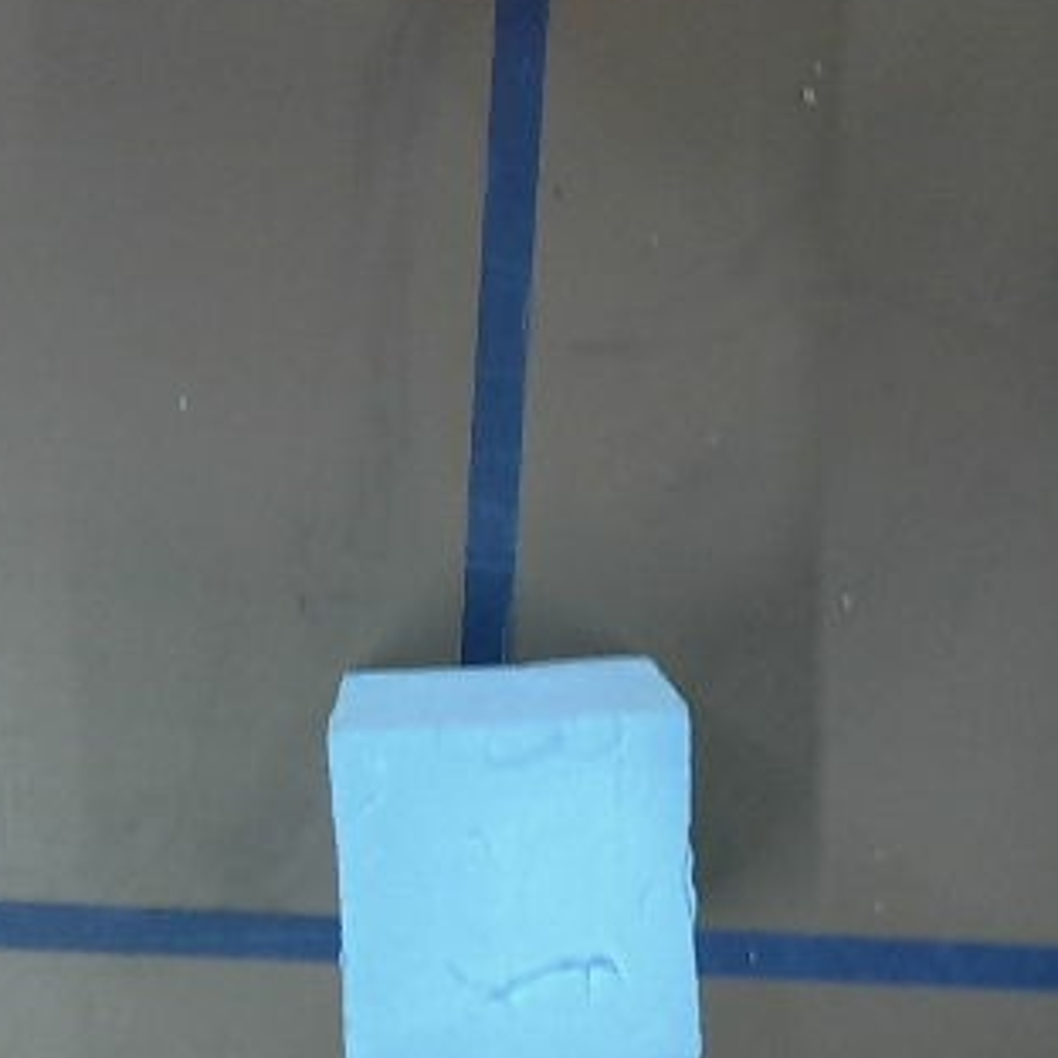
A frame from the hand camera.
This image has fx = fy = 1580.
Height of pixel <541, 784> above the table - 0.06 meters
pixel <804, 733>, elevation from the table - 0.00 meters
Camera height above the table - 0.31 meters
